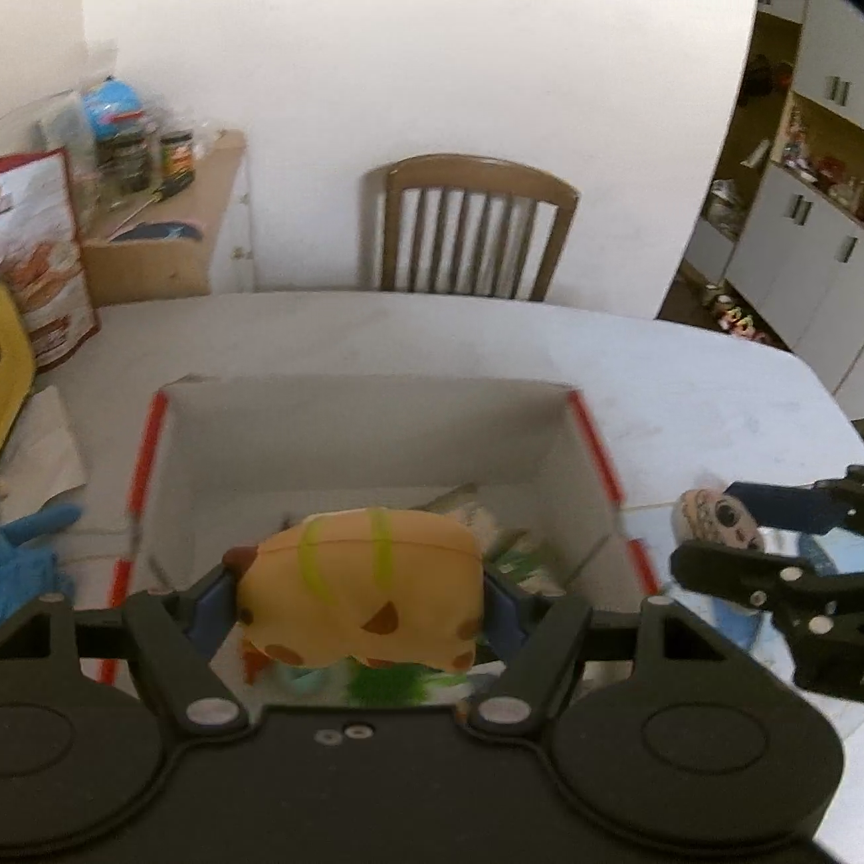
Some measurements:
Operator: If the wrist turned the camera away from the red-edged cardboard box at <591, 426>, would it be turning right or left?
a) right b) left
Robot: b
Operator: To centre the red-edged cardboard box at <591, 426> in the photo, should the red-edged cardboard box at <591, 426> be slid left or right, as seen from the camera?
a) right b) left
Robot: b
